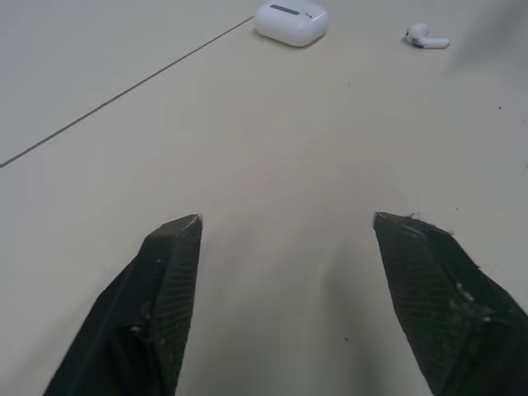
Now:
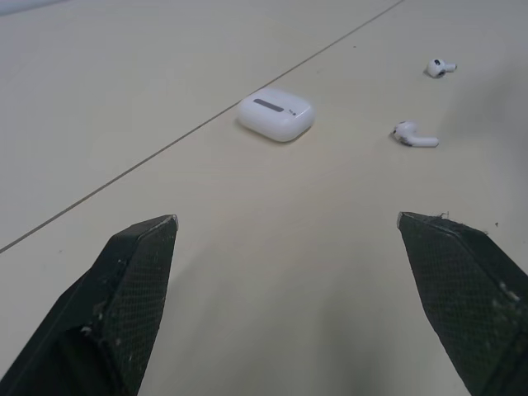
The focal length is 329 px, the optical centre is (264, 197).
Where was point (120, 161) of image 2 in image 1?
[147, 67]
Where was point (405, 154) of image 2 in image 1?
[415, 57]
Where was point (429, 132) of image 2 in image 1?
[441, 35]
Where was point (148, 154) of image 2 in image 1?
[172, 61]
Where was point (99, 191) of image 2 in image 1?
[131, 91]
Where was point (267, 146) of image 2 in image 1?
[284, 51]
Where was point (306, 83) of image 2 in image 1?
out of view
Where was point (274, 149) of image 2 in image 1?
[291, 54]
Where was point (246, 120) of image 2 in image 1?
[263, 26]
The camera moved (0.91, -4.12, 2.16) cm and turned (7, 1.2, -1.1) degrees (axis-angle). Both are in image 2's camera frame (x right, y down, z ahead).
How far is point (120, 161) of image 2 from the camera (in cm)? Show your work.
Match in image 1: (147, 67)
Lens distortion: small
Without the rotation = (147, 67) rotated by (-7, -1.2, 1.1) degrees = (146, 109)
Disparity in y = 109 − 161 = -52 px
Pixels from centre = 109 − 197 = -88 px
Depth = (focal length × move down − pixels from centre × move ahead) ÷ disparity = (329 × (-4.12) − (-88) × 2.16) ÷ (-52) = (-1355.48 − (-190.08)) ÷ (-52) = -1165.4 ÷ (-52) = 22.4 cm
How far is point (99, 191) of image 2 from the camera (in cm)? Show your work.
Match in image 1: (131, 91)
Lens distortion: small
Without the rotation = (131, 91) rotated by (-7, -1.2, 1.1) degrees = (129, 131)
Disparity in y = 131 − 191 = -60 px
Pixels from centre = 131 − 197 = -66 px
Depth = (focal length × move down − pixels from centre × move ahead) ÷ disparity = (329 × (-4.12) − (-66) × 2.16) ÷ (-60) = (-1355.48 − (-142.56)) ÷ (-60) = -1212.92 ÷ (-60) = 20.2 cm
